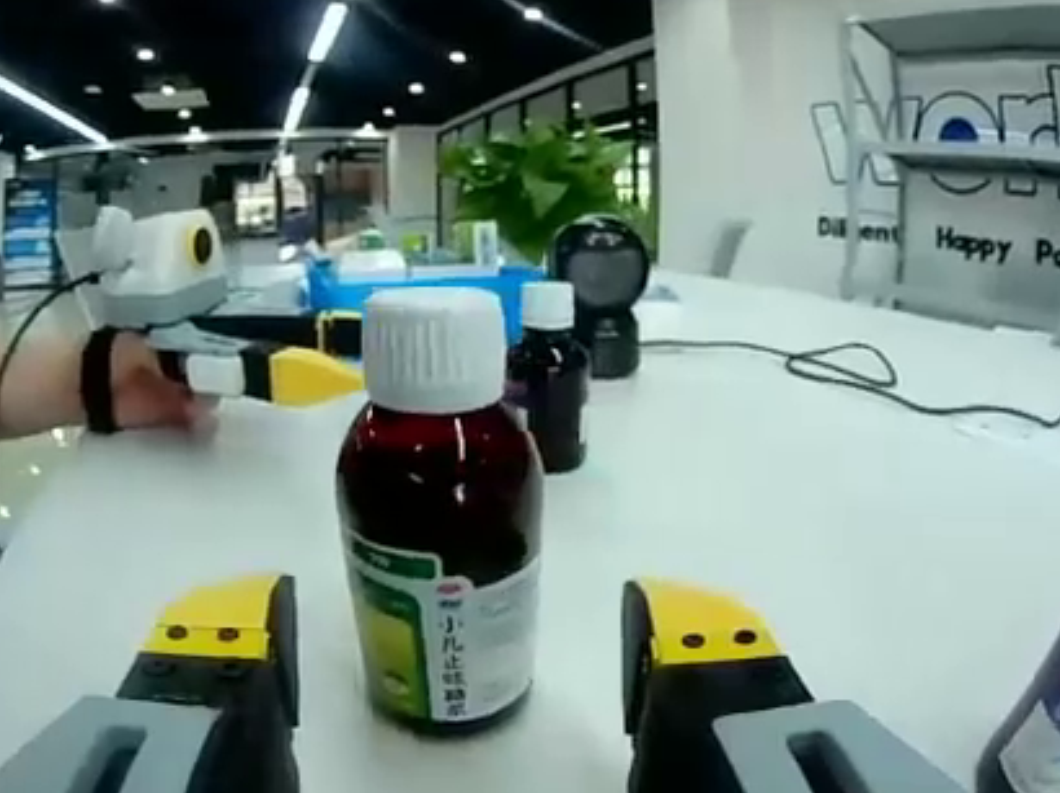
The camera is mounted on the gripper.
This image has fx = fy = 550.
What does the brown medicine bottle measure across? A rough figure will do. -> Approx. 4 cm.
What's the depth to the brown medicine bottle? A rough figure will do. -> Approx. 10 cm.
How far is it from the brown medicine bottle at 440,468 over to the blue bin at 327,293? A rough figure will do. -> Approx. 47 cm.
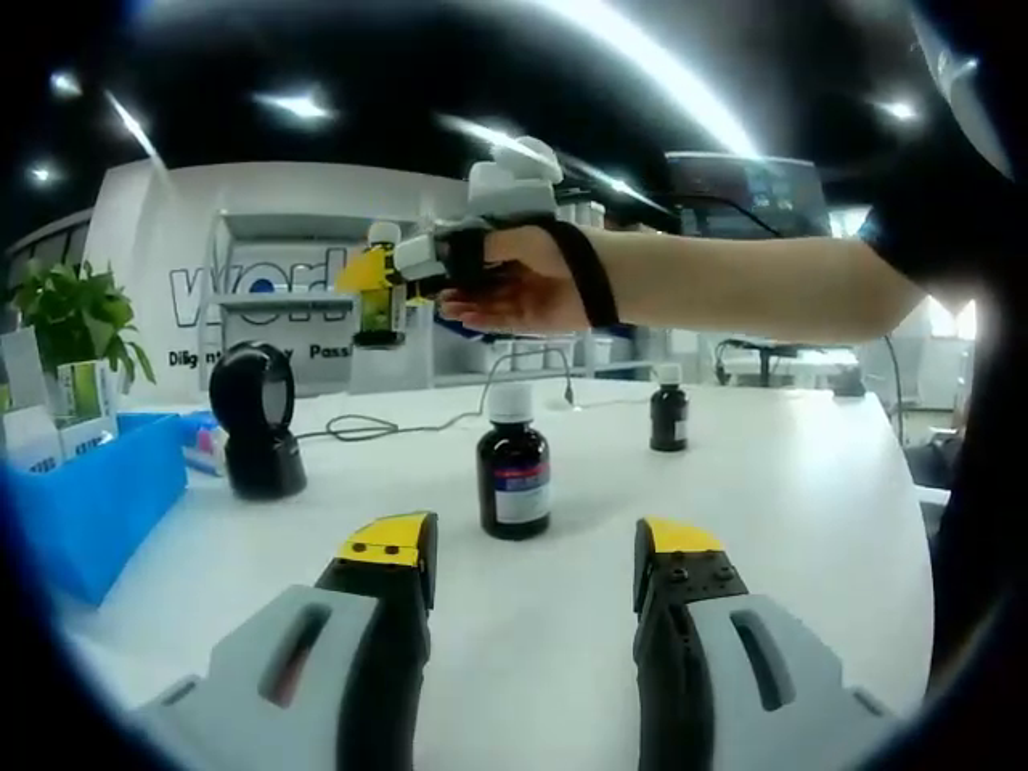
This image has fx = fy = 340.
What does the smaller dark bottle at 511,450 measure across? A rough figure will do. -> Approx. 5 cm.
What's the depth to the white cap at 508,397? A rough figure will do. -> Approx. 23 cm.
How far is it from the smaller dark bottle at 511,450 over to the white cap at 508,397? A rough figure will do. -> Approx. 4 cm.
